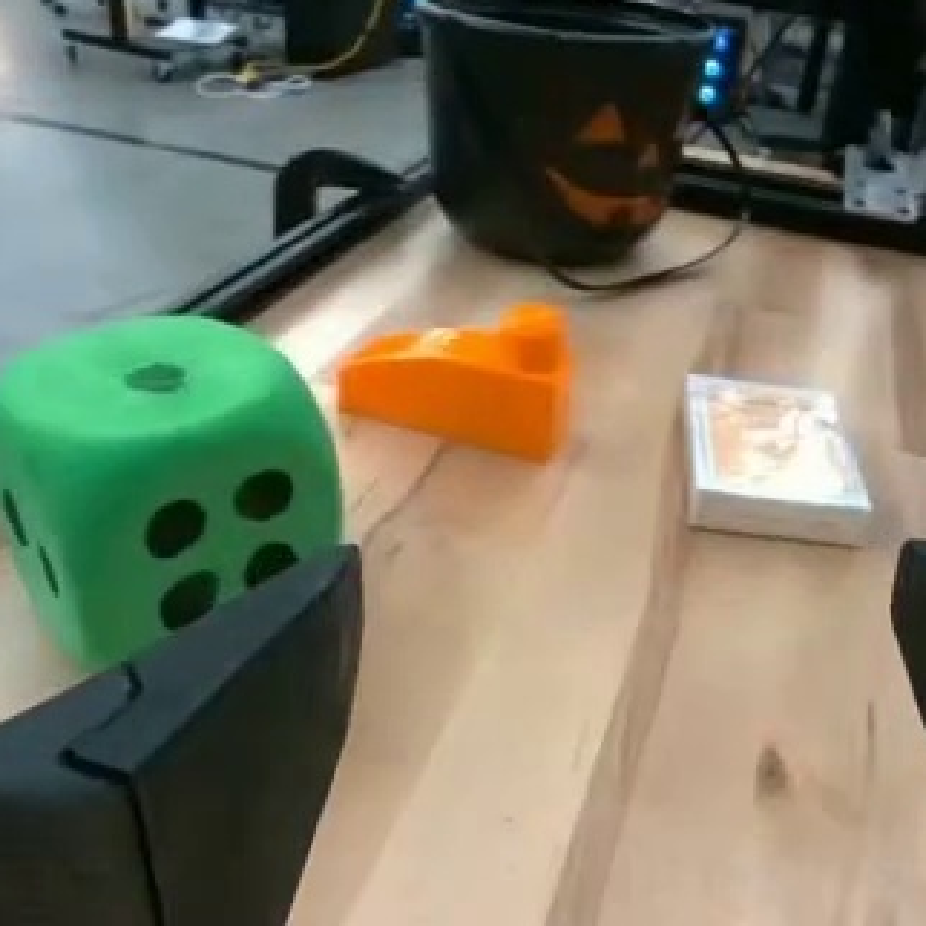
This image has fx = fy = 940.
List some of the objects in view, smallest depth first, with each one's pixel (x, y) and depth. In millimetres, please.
1. small white box: [772, 461], 361 mm
2. orange plastic toy: [507, 386], 366 mm

